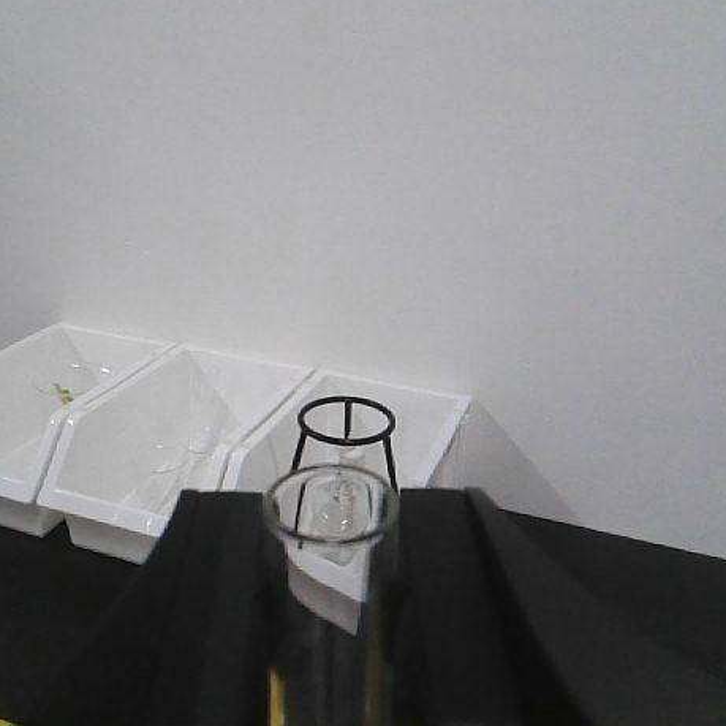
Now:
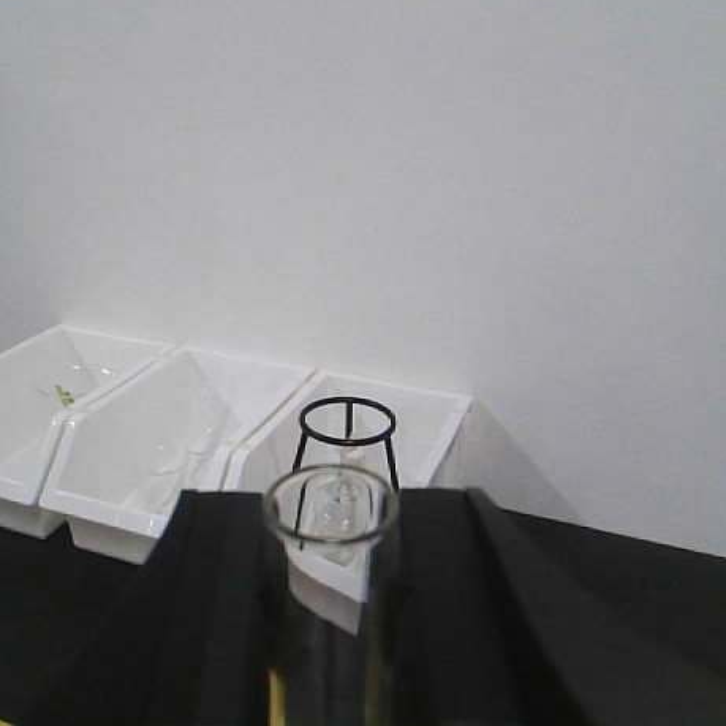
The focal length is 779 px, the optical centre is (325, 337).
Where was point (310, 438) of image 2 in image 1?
[309, 438]
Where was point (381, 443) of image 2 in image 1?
[380, 443]
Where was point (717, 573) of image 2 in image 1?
[715, 574]
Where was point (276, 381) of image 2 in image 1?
[275, 381]
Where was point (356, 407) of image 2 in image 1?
[355, 406]
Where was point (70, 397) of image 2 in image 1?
[69, 395]
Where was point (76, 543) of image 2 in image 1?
[74, 541]
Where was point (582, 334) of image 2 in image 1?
[582, 335]
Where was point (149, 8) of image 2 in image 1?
[150, 6]
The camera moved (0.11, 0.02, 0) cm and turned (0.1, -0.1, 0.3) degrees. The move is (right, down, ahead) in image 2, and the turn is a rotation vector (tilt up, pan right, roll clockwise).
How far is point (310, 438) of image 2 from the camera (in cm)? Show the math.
In image 1: (309, 438)
Lens distortion: small
With the camera's turn undone = (309, 438) rotated by (-0.1, 0.1, -0.3) degrees = (311, 439)
Shift in x = 311 − 310 = 1 px, too small to triangulate
Estimated depth ≈ 64.1 cm
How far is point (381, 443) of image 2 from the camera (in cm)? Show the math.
In image 1: (380, 443)
Lens distortion: small
With the camera's turn undone = (380, 443) rotated by (-0.1, 0.1, -0.3) degrees = (382, 444)
Shift in x = 382 − 381 = 1 px, too small to triangulate
Estimated depth ≈ 63.7 cm
